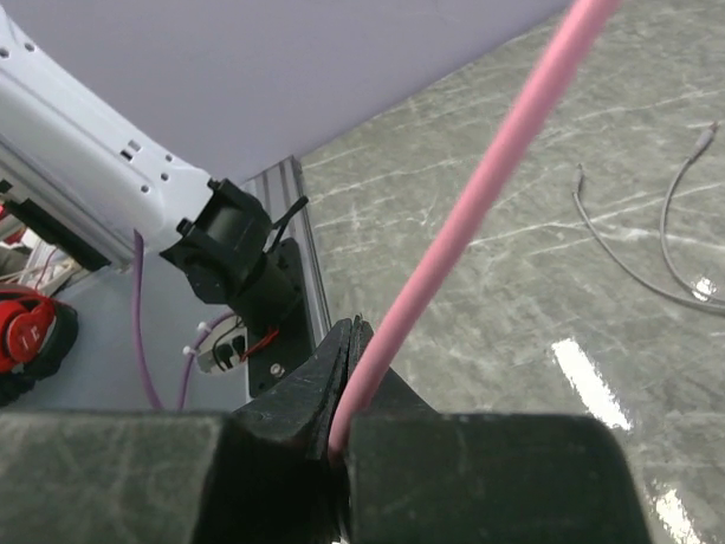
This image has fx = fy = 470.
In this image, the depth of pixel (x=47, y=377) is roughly 61.7 centimetres.
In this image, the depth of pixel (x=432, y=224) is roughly 47.7 centimetres.
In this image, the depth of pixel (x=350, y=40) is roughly 61.3 centimetres.
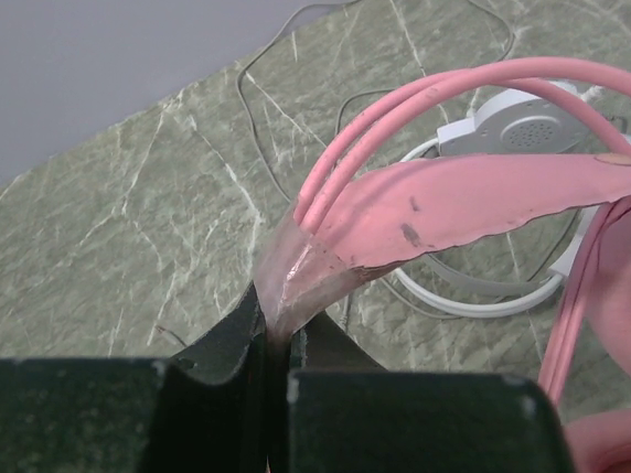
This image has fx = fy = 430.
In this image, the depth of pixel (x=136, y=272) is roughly 48.8 centimetres.
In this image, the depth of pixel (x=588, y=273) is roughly 16.3 centimetres.
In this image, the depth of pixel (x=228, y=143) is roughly 54.4 centimetres.
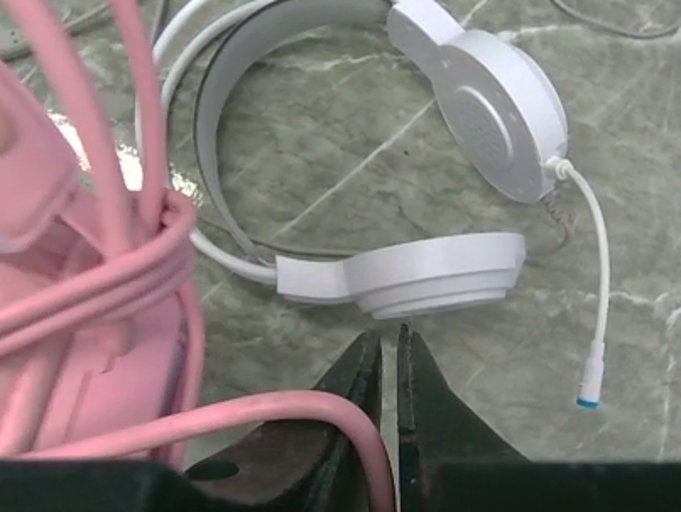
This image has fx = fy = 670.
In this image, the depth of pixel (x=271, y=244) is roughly 39.1 centimetres.
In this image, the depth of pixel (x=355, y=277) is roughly 32.7 centimetres.
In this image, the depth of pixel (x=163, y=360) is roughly 14.0 centimetres.
